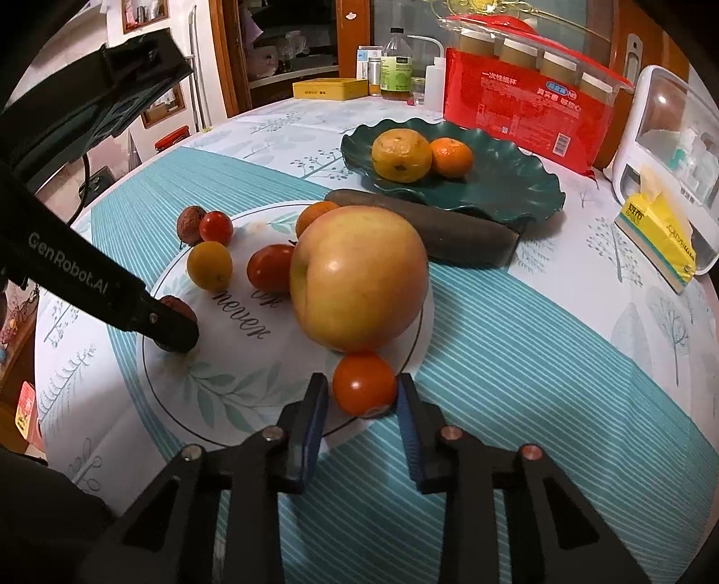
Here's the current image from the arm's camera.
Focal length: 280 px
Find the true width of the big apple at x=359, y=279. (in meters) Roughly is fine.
Best guess: 0.06 meters.
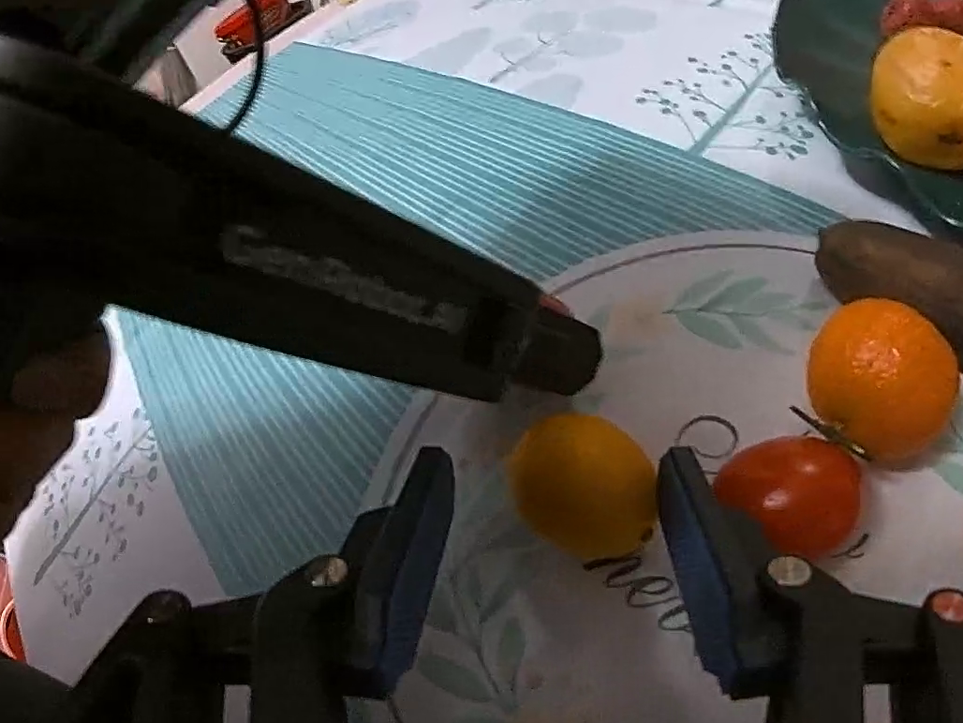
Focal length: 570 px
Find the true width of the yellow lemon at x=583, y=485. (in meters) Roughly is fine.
Best guess: 0.04 meters.
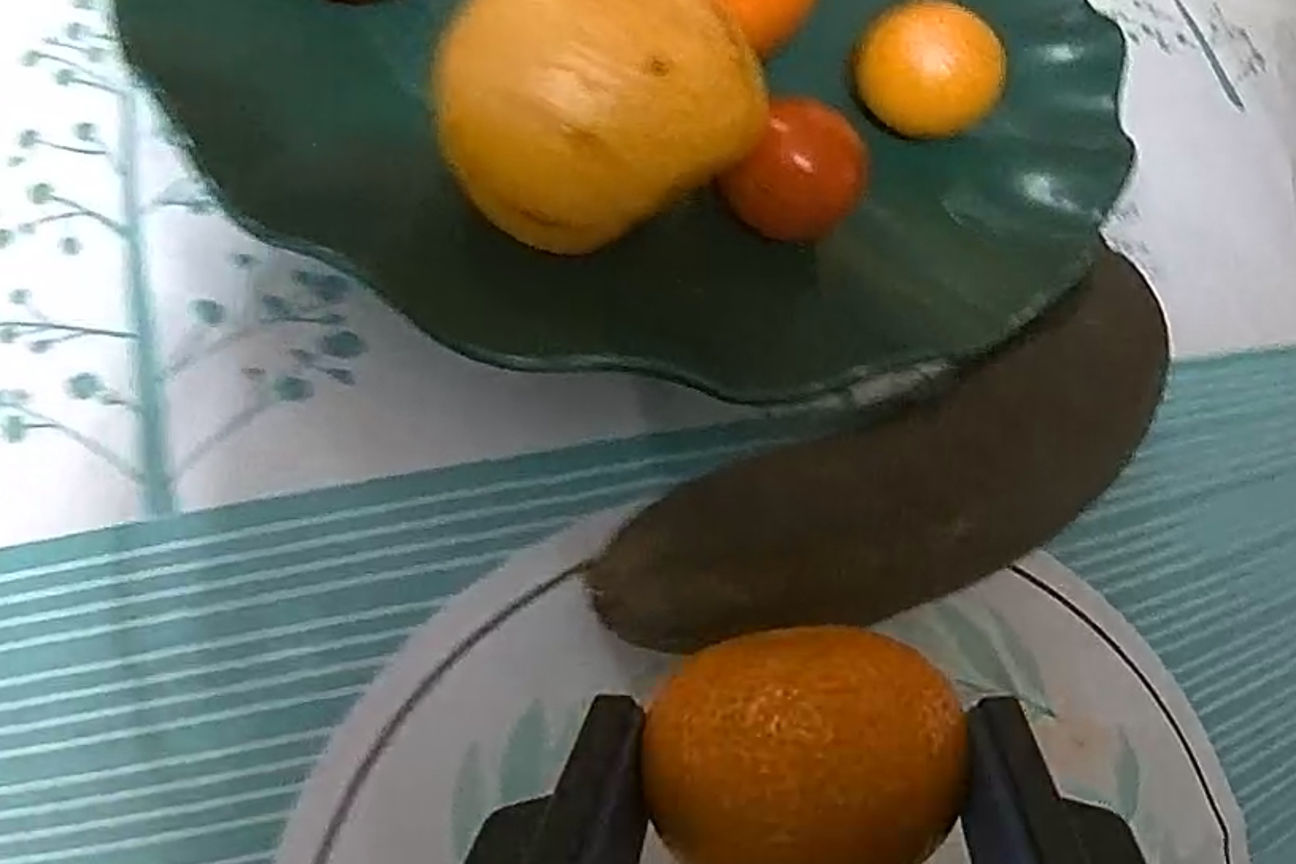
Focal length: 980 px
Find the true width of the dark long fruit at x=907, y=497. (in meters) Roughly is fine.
Best guess: 0.03 meters.
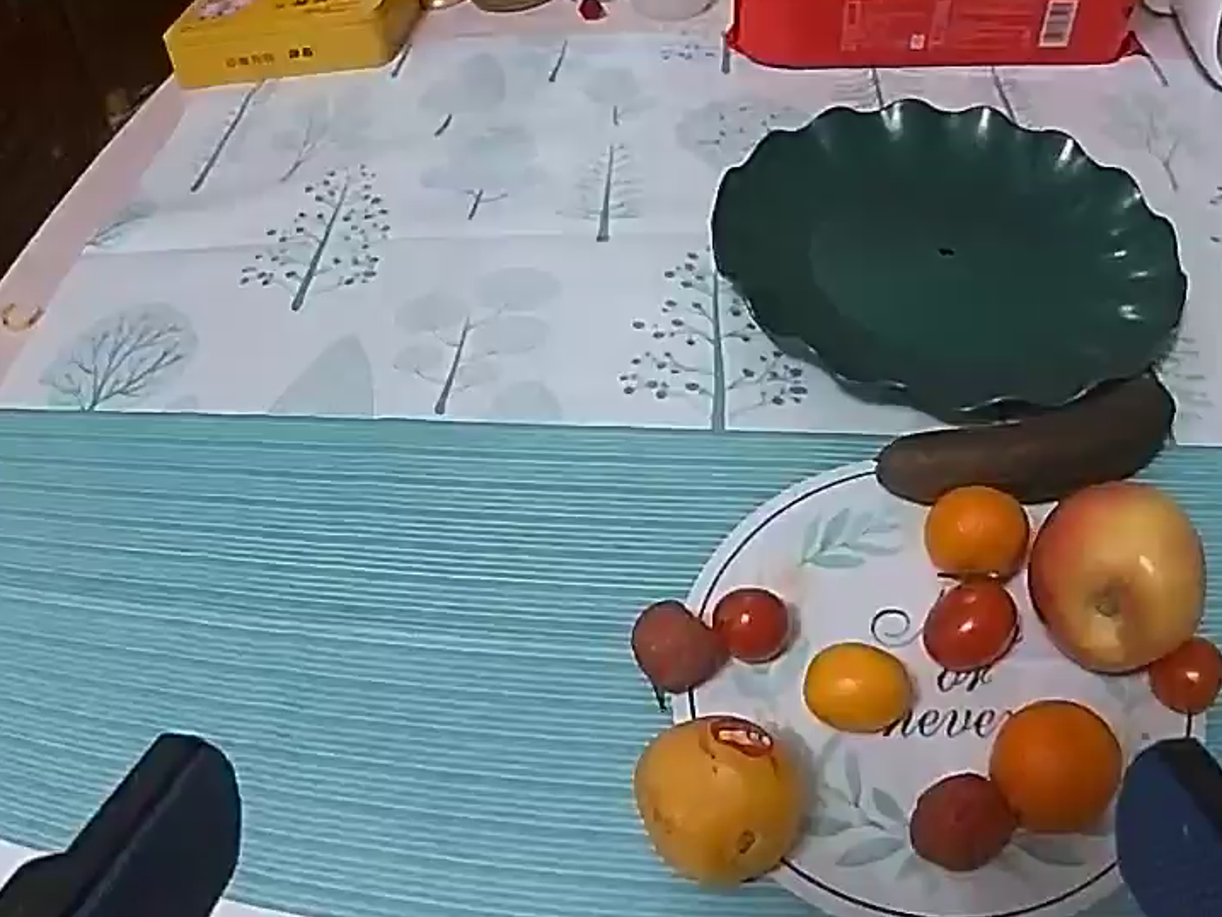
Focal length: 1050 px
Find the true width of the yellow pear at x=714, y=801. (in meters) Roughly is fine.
Best guess: 0.05 meters.
